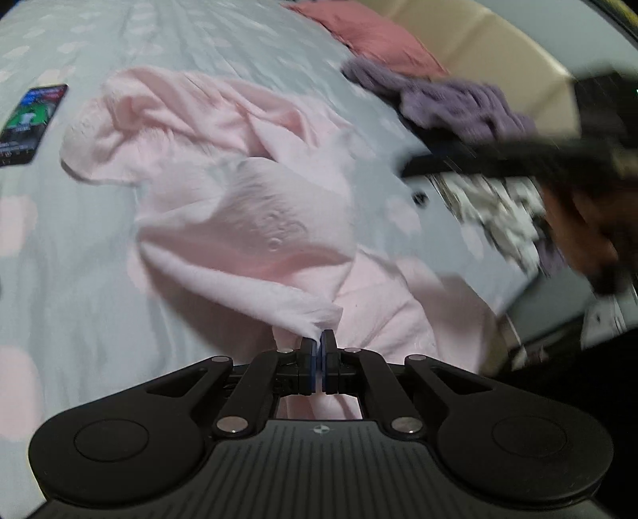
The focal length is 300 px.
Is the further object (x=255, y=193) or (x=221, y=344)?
(x=221, y=344)

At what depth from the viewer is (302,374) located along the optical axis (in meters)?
0.094

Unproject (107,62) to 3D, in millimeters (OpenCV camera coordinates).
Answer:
(-355, -339, 307)

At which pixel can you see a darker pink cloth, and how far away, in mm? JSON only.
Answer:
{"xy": [370, 36], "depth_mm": 874}

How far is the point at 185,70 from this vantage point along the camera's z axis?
37.7 cm

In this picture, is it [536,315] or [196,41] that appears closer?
[196,41]

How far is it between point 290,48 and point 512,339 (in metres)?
1.447

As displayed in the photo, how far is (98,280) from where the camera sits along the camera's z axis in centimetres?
18.7

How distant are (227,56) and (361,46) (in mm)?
662

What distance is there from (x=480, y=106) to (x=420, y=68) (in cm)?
52.5

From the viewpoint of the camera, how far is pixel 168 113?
0.259m

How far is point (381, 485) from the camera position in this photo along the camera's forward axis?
4.4 centimetres

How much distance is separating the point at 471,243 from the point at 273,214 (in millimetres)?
438

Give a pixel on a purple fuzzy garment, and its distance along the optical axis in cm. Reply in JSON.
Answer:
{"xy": [458, 104], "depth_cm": 56.8}

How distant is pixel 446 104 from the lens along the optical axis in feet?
1.841

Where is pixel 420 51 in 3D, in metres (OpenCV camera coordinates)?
(0.398, -0.864, 0.914)

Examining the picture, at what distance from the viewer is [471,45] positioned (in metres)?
0.895

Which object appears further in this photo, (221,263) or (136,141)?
(136,141)

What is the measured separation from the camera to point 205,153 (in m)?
0.288
